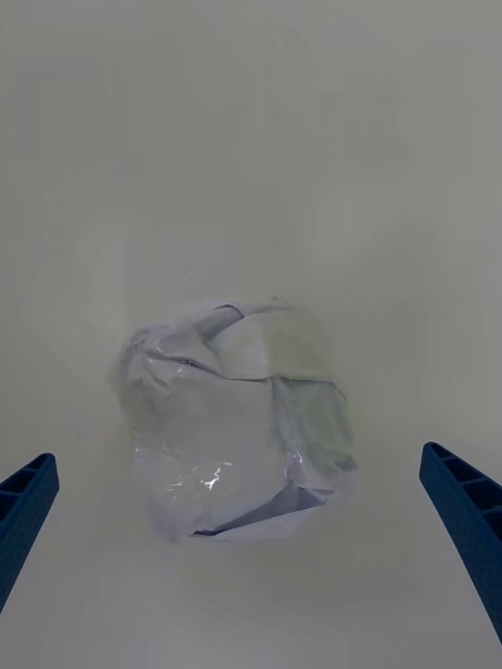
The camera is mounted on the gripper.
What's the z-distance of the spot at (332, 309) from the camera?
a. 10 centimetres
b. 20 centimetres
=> b
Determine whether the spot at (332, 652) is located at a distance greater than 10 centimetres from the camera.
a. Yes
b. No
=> a
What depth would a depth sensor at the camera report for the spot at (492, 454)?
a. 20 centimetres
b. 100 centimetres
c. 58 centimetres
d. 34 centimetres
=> a
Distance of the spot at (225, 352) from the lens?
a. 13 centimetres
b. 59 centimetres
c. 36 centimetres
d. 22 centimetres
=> a
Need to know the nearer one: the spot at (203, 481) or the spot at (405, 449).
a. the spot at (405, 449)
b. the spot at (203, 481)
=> b
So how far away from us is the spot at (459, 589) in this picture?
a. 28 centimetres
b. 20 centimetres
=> b
